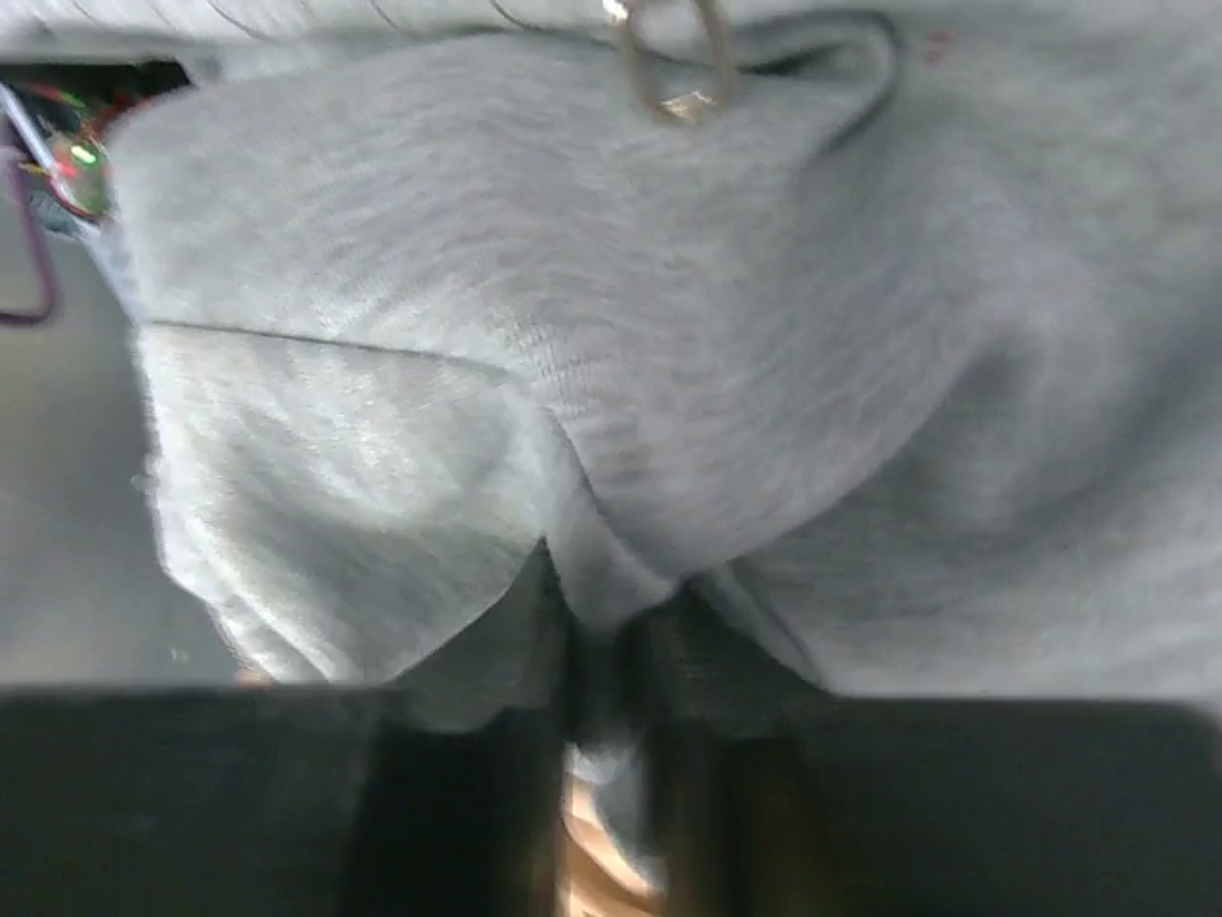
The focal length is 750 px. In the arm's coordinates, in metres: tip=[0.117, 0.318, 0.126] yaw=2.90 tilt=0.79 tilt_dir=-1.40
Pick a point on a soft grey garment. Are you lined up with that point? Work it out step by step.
Soft grey garment: at (667, 344)
Going straight down, the gripper lands at: (745, 460)
Gap right in the picture ≈ 0.020 m (measured in the arm's xy plane; from this camera angle, the point appears left of the landing spot)
Gap up in the picture ≈ 0.042 m
Picture right, in the arm's axes = (cos(yaw), sin(yaw)) = (cos(2.90), sin(2.90)) = (-0.971, 0.239)
Picture up, in the arm's axes = (-sin(yaw), cos(yaw)) = (-0.239, -0.971)
Move = gap right · picture right + gap up · picture up = 0.020 · (-0.971, 0.239) + 0.042 · (-0.239, -0.971) = (-0.029, -0.036) m
New position = tip + move = (0.117, 0.318) + (-0.029, -0.036) = (0.088, 0.282) m
Length of the move = √((-0.029)² + (-0.036)²) = 0.046 m
Lined up (within 0.02 m)? 0.046 ≥ 0.02, so no
